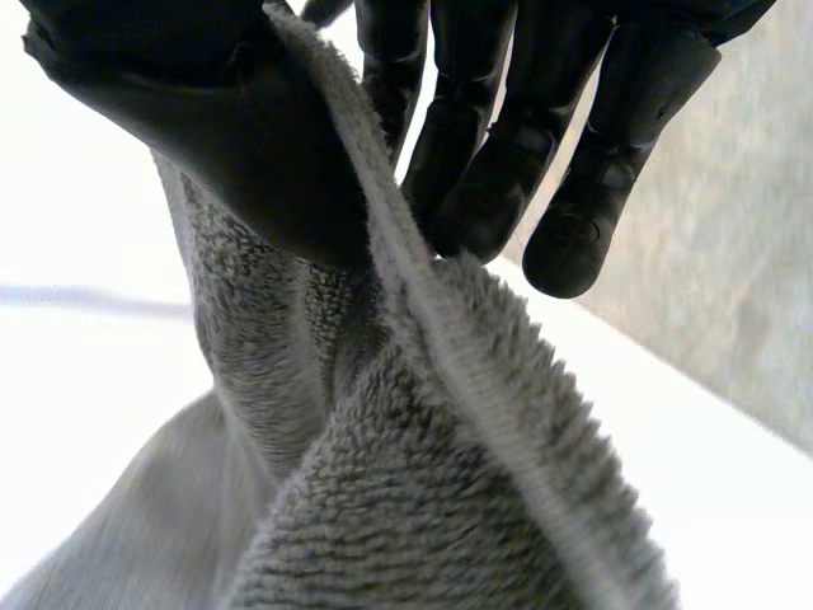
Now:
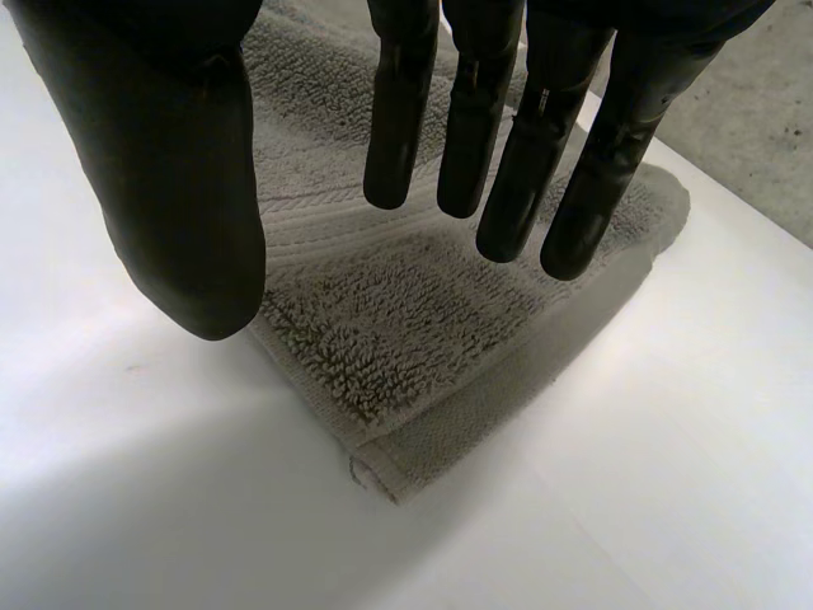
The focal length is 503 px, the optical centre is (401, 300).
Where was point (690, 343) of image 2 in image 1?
out of view
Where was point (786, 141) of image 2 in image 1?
out of view
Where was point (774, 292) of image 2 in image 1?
out of view
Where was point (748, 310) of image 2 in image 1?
out of view
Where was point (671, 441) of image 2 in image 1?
out of view
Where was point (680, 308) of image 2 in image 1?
out of view
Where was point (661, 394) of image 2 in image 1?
out of view
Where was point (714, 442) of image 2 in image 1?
out of view
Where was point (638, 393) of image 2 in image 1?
out of view
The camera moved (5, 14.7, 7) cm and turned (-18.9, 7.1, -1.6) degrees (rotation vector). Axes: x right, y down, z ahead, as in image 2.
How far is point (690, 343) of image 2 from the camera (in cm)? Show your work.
Match in image 1: out of view, so can't triangulate
Depth by eye ≈ 35.9 cm
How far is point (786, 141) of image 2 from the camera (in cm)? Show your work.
Match in image 1: out of view, so can't triangulate
Depth by eye ≈ 51.1 cm
